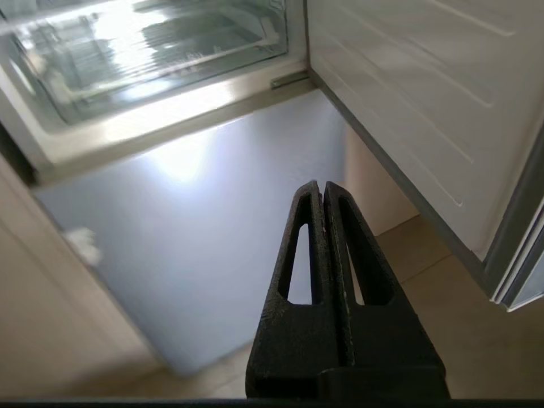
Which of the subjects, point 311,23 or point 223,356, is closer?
point 311,23

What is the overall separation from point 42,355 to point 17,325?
0.439 feet

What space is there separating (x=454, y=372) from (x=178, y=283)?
2.719ft

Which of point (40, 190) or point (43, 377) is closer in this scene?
point (40, 190)

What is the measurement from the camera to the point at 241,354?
3.837ft

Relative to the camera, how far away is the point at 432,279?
1262 mm

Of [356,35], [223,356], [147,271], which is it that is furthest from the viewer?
[223,356]

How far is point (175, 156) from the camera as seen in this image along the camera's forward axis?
0.692m

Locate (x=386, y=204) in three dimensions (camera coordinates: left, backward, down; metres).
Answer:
(-0.388, -1.226, 0.003)

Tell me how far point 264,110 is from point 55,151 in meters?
0.381

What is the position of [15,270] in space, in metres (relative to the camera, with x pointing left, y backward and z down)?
(0.524, -0.777, 0.136)

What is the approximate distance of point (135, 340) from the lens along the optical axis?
1060mm

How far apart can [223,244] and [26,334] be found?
0.504m

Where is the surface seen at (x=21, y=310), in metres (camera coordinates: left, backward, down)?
(0.551, -0.838, 0.236)

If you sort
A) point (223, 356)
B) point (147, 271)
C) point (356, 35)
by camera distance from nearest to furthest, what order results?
1. point (356, 35)
2. point (147, 271)
3. point (223, 356)

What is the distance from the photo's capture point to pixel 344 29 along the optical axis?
1.826 ft

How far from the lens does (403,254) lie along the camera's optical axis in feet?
4.437

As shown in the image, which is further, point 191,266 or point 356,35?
point 191,266

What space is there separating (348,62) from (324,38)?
0.098 metres

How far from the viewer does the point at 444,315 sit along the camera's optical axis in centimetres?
116.4

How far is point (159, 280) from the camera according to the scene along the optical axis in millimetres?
848

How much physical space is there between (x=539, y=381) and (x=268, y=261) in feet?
2.753

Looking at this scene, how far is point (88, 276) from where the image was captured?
866 millimetres
